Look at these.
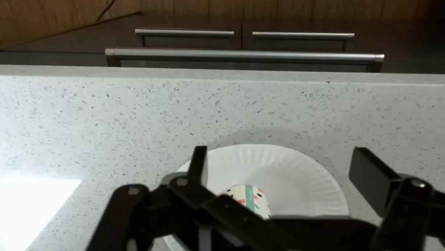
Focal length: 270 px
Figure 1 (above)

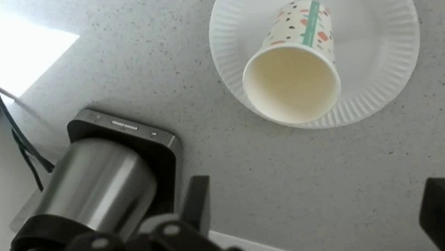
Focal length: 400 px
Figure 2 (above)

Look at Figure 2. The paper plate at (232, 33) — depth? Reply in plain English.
The paper plate at (232, 33) lies at roughly 17.3 inches from the camera.
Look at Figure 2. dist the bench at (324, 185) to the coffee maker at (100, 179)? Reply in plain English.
The 3D distance between the bench at (324, 185) and the coffee maker at (100, 179) comes to 12.4 inches.
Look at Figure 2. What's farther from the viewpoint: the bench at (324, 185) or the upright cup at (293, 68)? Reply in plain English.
Between the upright cup at (293, 68) and the bench at (324, 185), the one that lies farther from the camera is the bench.
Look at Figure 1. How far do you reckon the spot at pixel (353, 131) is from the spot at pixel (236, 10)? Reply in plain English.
Going straight from the spot at pixel (353, 131) to the spot at pixel (236, 10) covers 28.0 inches.
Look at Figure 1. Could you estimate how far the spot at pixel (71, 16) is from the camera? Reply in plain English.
The depth of the spot at pixel (71, 16) is 37.4 inches.
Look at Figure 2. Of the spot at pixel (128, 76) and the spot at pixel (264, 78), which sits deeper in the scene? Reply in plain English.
Of the spot at pixel (128, 76) and the spot at pixel (264, 78), the one farther from the camera is the spot at pixel (128, 76).
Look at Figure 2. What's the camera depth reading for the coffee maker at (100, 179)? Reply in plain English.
Along the camera's viewing axis, the coffee maker at (100, 179) is 21.0 inches out.
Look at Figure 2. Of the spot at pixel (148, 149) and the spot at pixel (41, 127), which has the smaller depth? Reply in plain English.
Between the spot at pixel (148, 149) and the spot at pixel (41, 127), the one closer to the camera is the spot at pixel (148, 149).
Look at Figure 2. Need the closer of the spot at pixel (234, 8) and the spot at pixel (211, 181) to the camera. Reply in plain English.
Comparing how far the spot at pixel (234, 8) and the spot at pixel (211, 181) are from the camera, the nearer is the spot at pixel (234, 8).
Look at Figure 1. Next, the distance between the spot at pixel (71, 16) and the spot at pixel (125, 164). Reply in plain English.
Taking depth into account, the spot at pixel (71, 16) and the spot at pixel (125, 164) are 34.9 inches apart.
